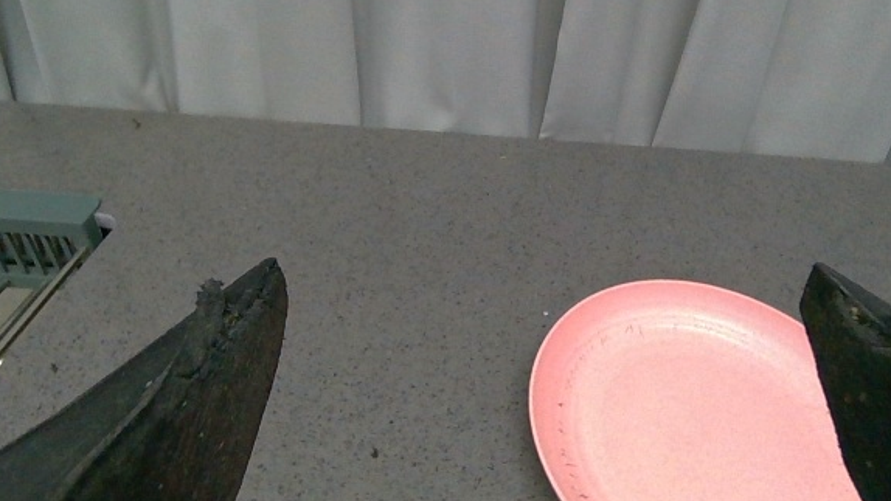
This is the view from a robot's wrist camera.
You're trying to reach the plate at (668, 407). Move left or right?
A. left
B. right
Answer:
B
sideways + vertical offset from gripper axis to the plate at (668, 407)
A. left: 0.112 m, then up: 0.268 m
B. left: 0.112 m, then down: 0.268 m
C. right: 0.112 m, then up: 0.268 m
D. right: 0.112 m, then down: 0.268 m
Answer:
D
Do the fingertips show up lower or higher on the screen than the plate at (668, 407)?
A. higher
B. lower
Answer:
A
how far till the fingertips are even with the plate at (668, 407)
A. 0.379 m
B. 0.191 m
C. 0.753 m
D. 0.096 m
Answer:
B
